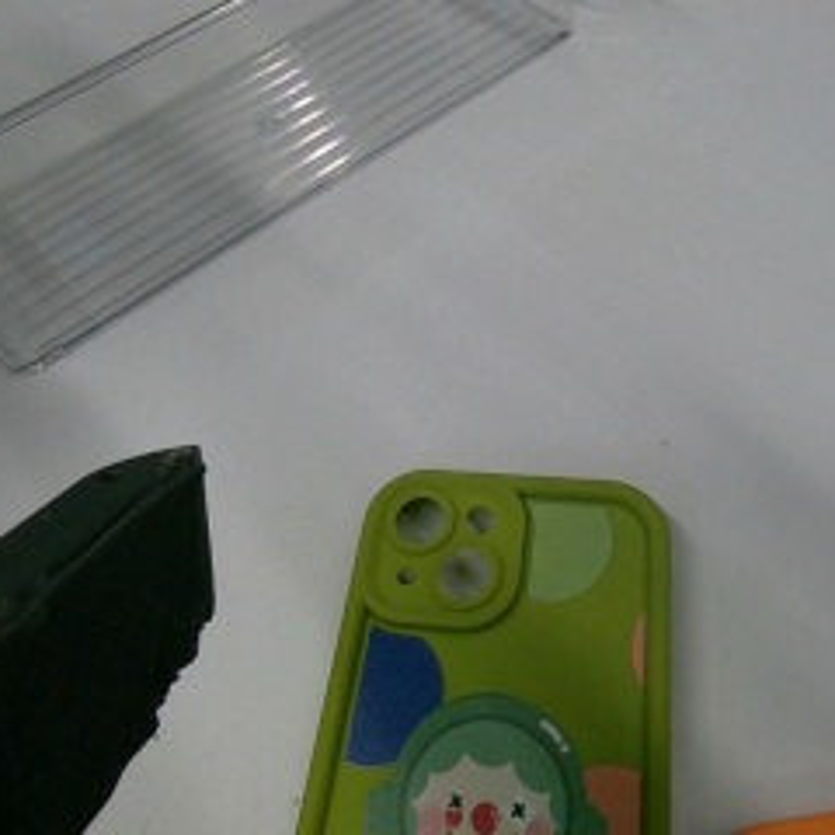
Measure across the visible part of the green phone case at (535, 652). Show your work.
Physical size ≈ 7.5 cm
Edges: (335, 652), (669, 652)
Size in the image = 669 − 335 = 334 px
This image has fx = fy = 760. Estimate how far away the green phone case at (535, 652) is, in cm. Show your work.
Distance = focal length × physical size ÷ size in the image = 760 × 7.5 ÷ 334 = 17.1 cm
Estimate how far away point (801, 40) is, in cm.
29.8
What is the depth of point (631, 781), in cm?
15.5
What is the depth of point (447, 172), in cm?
27.7
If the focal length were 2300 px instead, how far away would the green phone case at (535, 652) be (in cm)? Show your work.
Distance = focal length × physical size ÷ size in the image = 2300 × 7.5 ÷ 334 = 51.6 cm
